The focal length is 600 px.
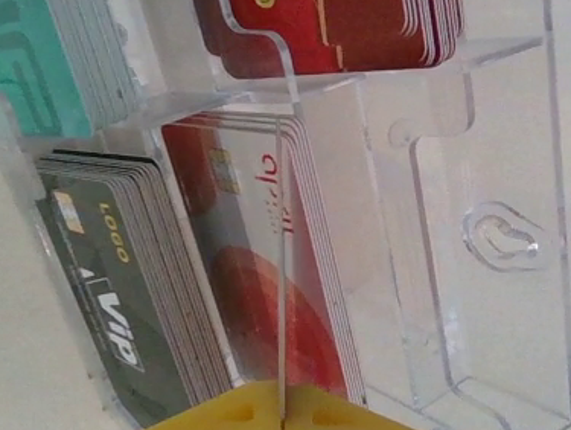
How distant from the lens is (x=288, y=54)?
0.12 meters

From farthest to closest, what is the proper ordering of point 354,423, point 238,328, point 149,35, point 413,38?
point 149,35 > point 238,328 > point 413,38 > point 354,423

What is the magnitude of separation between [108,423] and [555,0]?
24.3 cm

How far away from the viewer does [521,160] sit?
268 millimetres

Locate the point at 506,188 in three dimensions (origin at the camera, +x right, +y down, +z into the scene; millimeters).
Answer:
(98, -12, 267)

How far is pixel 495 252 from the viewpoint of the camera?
0.27 m

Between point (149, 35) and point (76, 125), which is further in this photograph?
point (149, 35)

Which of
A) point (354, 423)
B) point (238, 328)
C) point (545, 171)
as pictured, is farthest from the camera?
point (545, 171)

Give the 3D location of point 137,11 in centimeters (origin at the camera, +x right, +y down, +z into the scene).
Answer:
(-4.2, -5.8, 16.8)

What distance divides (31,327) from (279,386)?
0.12 meters

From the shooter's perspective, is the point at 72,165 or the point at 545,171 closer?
the point at 72,165

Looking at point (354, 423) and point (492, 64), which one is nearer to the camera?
point (354, 423)

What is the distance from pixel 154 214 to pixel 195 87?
6.5 centimetres

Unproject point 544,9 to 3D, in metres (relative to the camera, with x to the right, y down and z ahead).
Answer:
(0.110, -0.087, 0.251)

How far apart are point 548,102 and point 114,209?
0.21 m

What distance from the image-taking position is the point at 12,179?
0.542 feet

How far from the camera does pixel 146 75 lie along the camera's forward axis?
17.4cm

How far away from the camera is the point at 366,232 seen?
0.23 meters

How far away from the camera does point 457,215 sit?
0.842 ft

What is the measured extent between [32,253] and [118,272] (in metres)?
0.05

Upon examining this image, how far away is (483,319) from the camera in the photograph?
0.28m

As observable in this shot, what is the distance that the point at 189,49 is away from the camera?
0.18 meters

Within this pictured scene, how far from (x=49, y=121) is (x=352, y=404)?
0.286 ft
